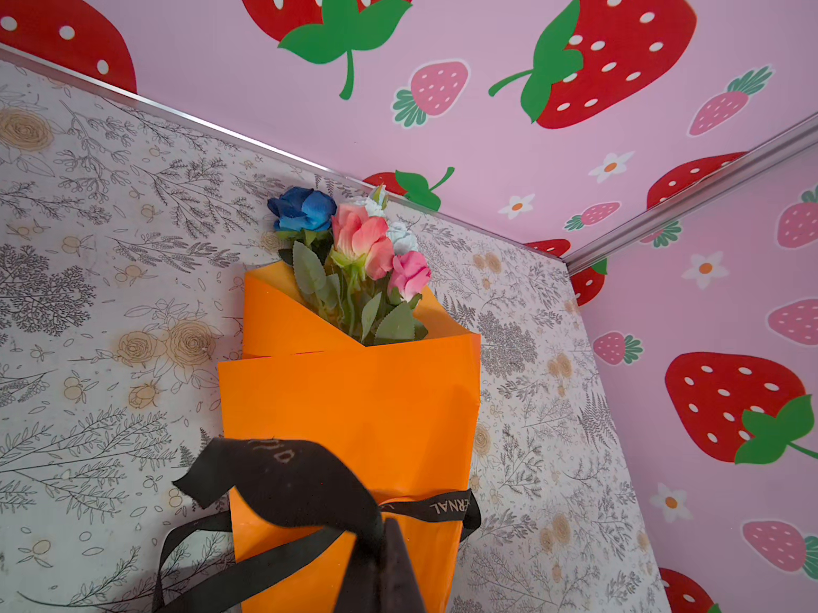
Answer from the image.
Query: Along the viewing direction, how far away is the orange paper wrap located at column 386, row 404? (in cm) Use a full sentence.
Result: The distance between the lens and the orange paper wrap located at column 386, row 404 is 36.7 cm.
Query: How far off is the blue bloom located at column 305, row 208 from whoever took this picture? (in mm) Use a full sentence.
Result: Seen from the camera, the blue bloom located at column 305, row 208 lies at a depth of 376 mm.
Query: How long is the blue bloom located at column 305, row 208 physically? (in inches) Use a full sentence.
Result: The object referred to as the blue bloom located at column 305, row 208 is roughly 3.0 in long.
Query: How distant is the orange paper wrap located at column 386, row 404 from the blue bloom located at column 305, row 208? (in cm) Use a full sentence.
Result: As the crow flies, the blue bloom located at column 305, row 208 to the orange paper wrap located at column 386, row 404 is 21.1 cm.
